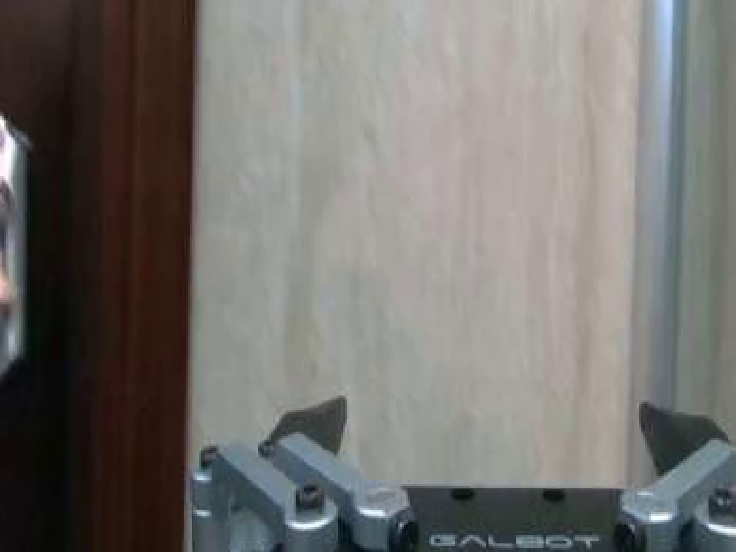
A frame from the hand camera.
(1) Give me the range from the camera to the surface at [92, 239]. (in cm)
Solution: 45.4 cm
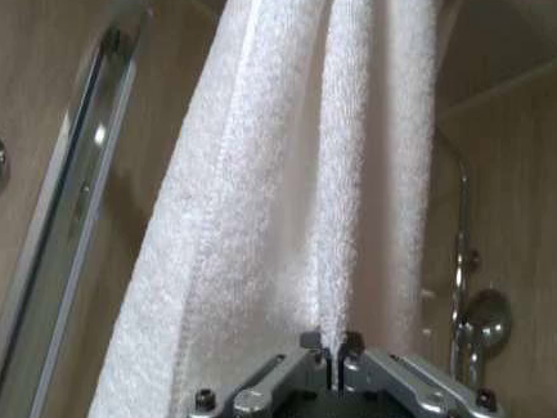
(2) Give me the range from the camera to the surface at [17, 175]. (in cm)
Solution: 80.2 cm
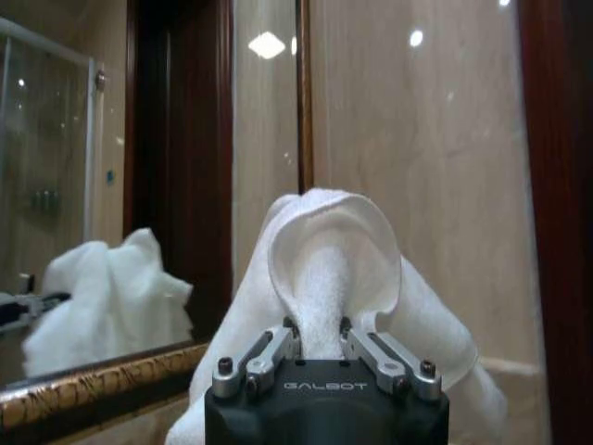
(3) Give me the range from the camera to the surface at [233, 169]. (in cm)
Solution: 97.6 cm
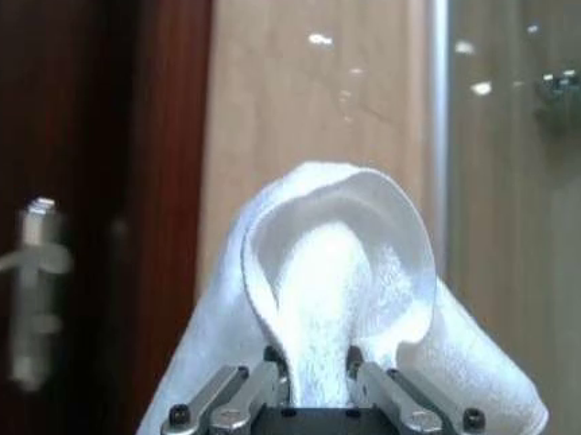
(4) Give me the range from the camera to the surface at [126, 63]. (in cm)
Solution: 50.8 cm
